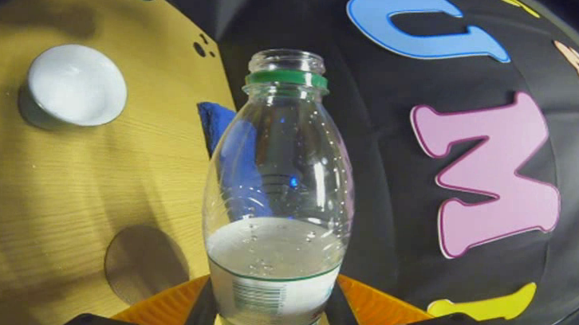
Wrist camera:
Camera-to-spot at pixel (277, 264) range?
A: 20 cm B: 9 cm C: 14 cm
=> B
Depth estimate for the spot at pixel (317, 60), please.
A: 19 cm B: 11 cm C: 6 cm D: 3 cm
=> B
Which of the two, the spot at pixel (246, 305) or the spot at pixel (435, 106), is further from the camera?
A: the spot at pixel (246, 305) B: the spot at pixel (435, 106)
=> B
Estimate depth: the spot at pixel (312, 119).
A: 20 cm B: 10 cm
=> B
